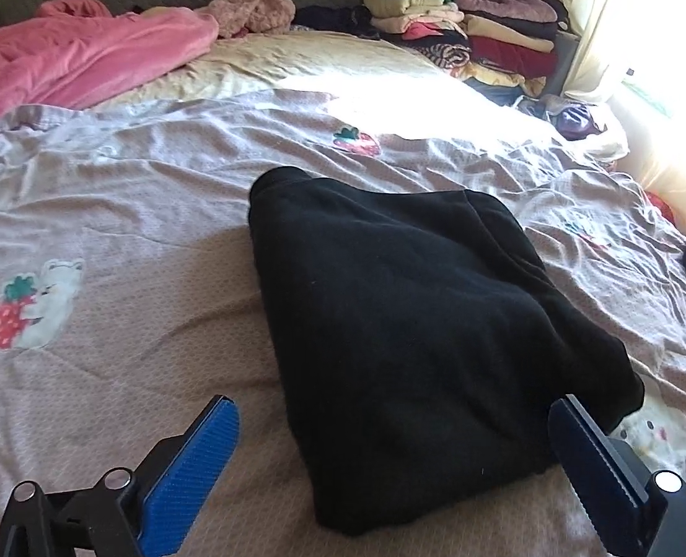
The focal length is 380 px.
(1) Depth estimate for the surface at (235, 61), please.
[A] 364.2 centimeters [B] 87.3 centimeters [C] 178.3 centimeters [D] 42.7 centimeters
Solution: B
(2) depth of the surface at (281, 433)
[A] 32.0 centimeters [B] 18.4 centimeters
Solution: B
(3) Give me the range from the camera to the surface at (571, 267).
[A] 55.9 centimeters [B] 31.9 centimeters [C] 98.1 centimeters
Solution: B
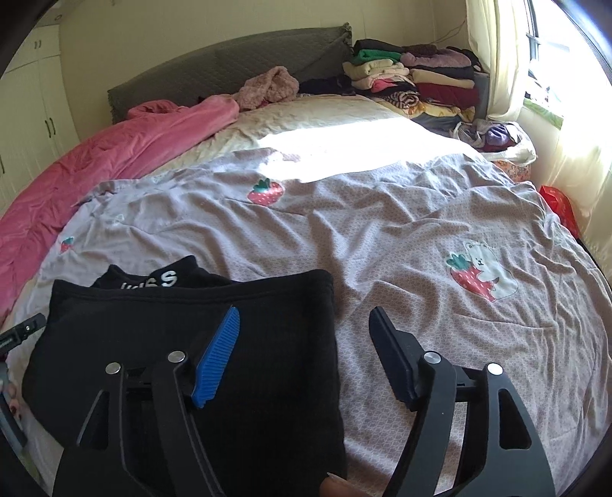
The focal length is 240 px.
(4) Depth estimate for the surface at (446, 200), please.
[A] 29.4 centimeters [B] 58.6 centimeters [C] 116.5 centimeters
Solution: A
(5) depth of the surface at (235, 319)
[A] 11.0 centimeters [B] 102.8 centimeters [C] 48.9 centimeters [D] 23.2 centimeters
Solution: A
(6) Give me the range from the camera to the surface at (383, 408).
[A] 13.0 centimeters [B] 8.4 centimeters
Solution: A
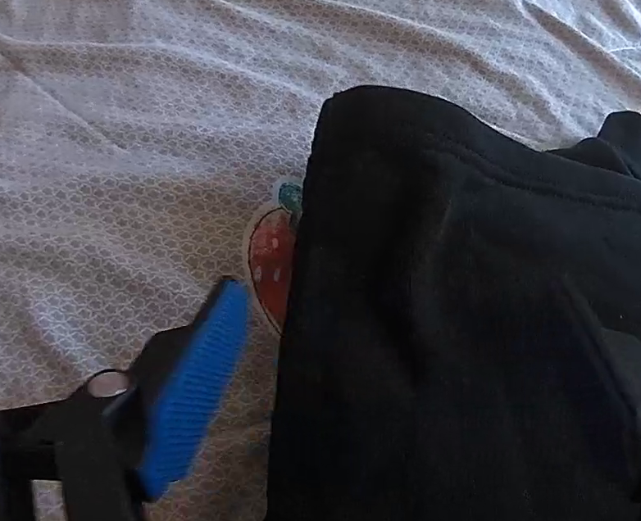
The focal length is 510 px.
(7) Depth estimate for the surface at (640, 132), please.
[A] 19.2 centimeters [B] 11.0 centimeters
Solution: A
(8) depth of the surface at (469, 364)
[A] 13.2 centimeters [B] 20.3 centimeters
Solution: A
(9) Give me the range from the camera to the surface at (469, 314).
[A] 139.9 centimeters [B] 64.5 centimeters [C] 13.7 centimeters [D] 29.7 centimeters
Solution: C
